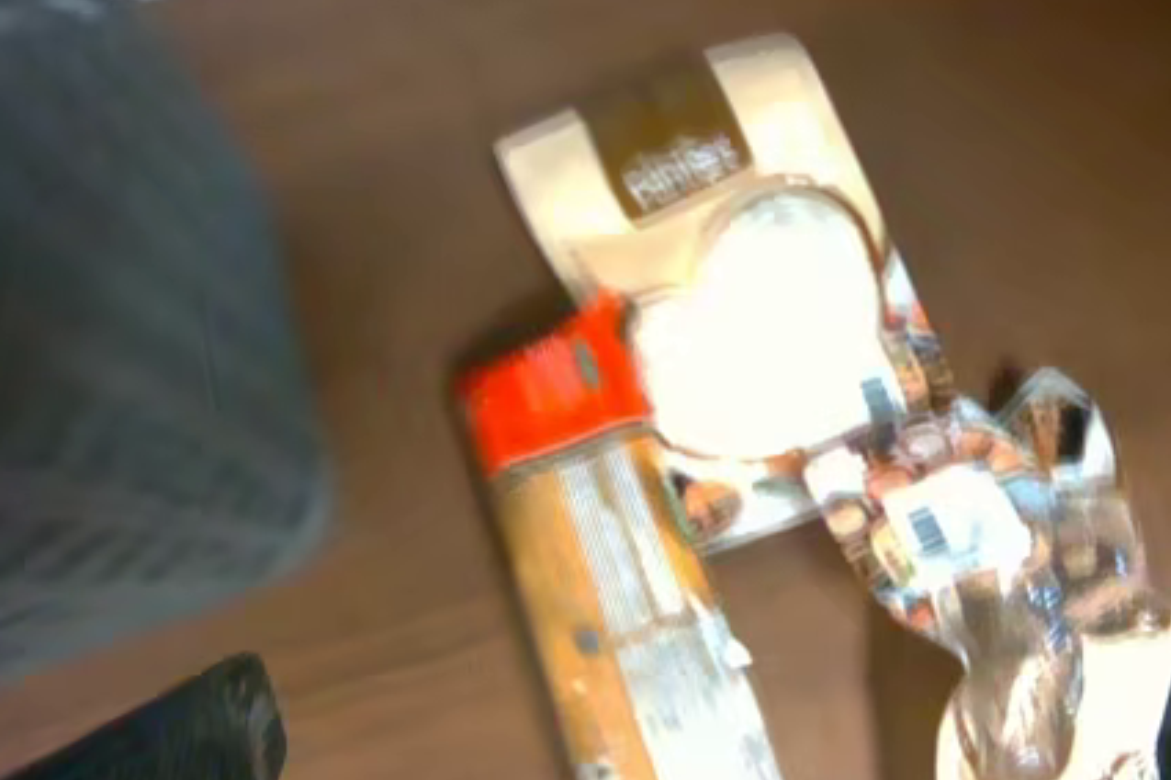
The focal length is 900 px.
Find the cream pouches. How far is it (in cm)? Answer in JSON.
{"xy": [1009, 602], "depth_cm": 35.5}
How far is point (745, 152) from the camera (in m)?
0.431
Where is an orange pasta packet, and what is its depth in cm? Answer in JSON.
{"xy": [637, 640], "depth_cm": 35.2}
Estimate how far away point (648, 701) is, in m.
0.345
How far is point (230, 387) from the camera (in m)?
0.322
